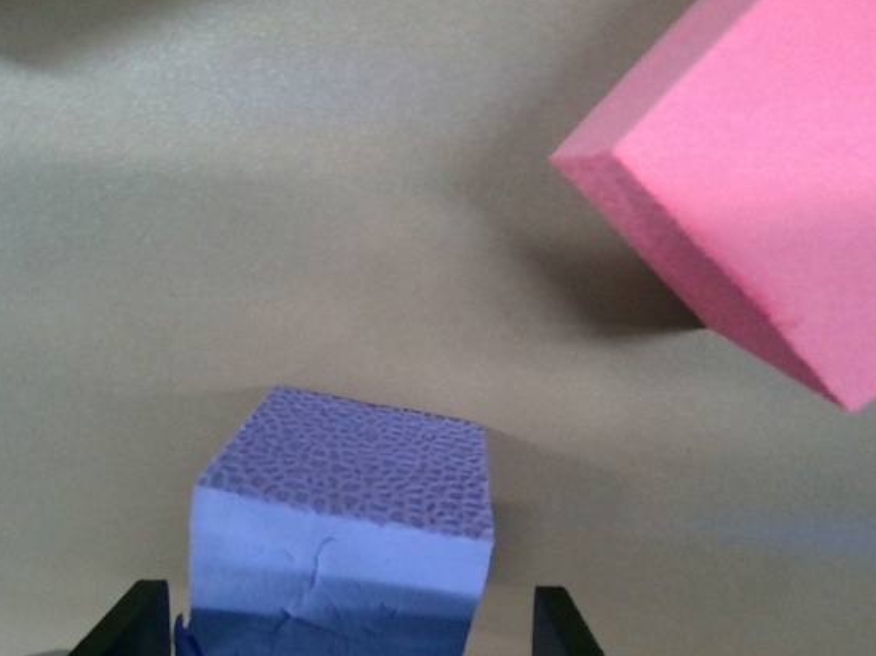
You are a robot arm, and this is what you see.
Question: Which half of the photo would you search to find the pink block located at (739, 157), left or right?
Answer: right

Question: If the arm picks up objects in order from the right of the image to the left, which does it grab first, the lavender cube located at (342, 513) or the pink block located at (739, 157)?
Answer: the pink block

